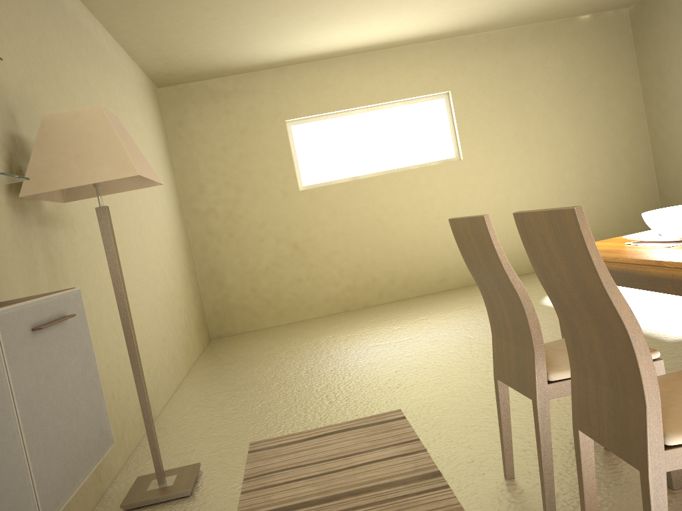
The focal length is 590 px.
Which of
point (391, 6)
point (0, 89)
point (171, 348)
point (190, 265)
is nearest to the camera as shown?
point (0, 89)

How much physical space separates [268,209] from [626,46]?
191 inches

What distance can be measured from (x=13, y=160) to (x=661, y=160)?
714 cm

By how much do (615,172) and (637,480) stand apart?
6.10 metres

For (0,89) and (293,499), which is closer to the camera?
(293,499)

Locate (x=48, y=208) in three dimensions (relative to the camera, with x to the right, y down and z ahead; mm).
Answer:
(-1435, -230, 2896)

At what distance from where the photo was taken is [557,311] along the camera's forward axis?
164 centimetres

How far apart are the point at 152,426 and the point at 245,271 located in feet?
14.0

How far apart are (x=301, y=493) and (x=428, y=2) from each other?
15.8ft

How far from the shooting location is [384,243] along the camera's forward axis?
7.13 metres

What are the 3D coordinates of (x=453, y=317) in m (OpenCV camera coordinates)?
(1.06, 0.58, 5.55)

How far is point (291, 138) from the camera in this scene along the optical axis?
707cm

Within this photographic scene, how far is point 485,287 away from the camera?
2155 mm

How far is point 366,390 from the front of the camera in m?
3.75

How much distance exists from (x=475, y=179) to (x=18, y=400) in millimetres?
6367

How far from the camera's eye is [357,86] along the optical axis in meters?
7.03

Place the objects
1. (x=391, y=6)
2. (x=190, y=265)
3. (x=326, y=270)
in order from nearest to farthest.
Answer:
(x=391, y=6)
(x=190, y=265)
(x=326, y=270)

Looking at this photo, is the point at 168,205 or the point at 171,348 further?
the point at 168,205

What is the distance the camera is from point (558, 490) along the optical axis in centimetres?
209

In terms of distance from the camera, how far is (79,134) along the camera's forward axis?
2537mm

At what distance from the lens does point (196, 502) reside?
2.58m

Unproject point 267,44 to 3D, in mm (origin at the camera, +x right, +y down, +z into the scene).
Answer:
(-749, -2151, 6009)

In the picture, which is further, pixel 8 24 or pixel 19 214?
pixel 8 24
